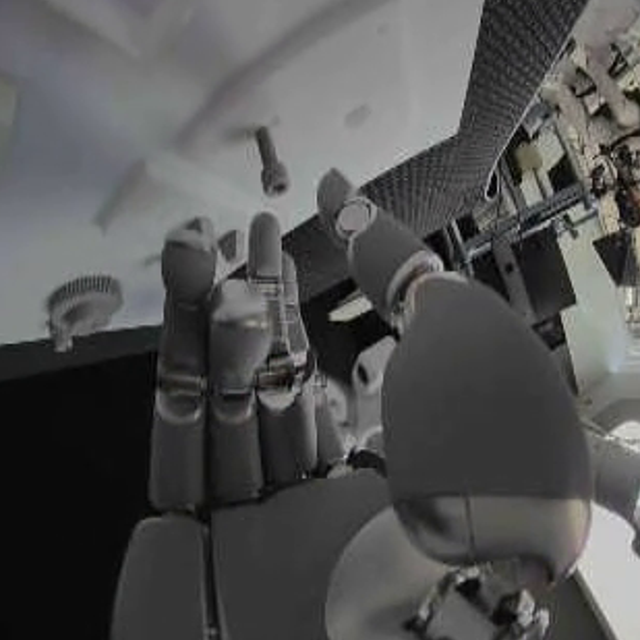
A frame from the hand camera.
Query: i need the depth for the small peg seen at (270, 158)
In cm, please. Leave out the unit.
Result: 11.8
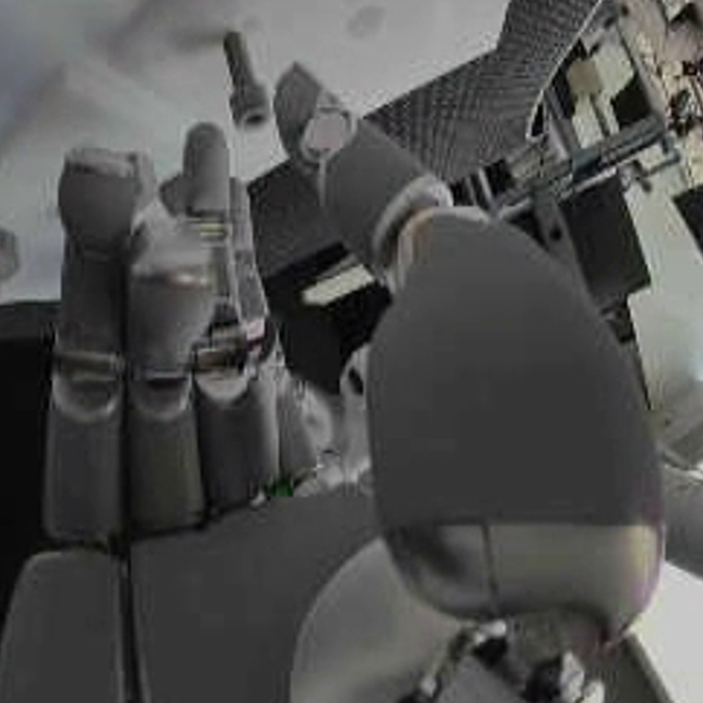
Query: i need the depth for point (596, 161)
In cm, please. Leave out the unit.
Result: 100.5
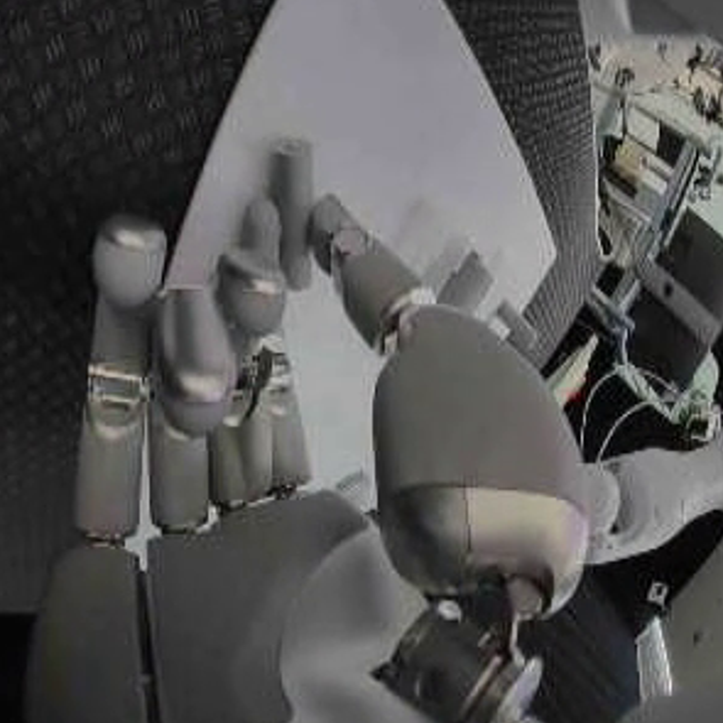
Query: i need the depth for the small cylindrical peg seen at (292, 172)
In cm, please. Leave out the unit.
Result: 11.0
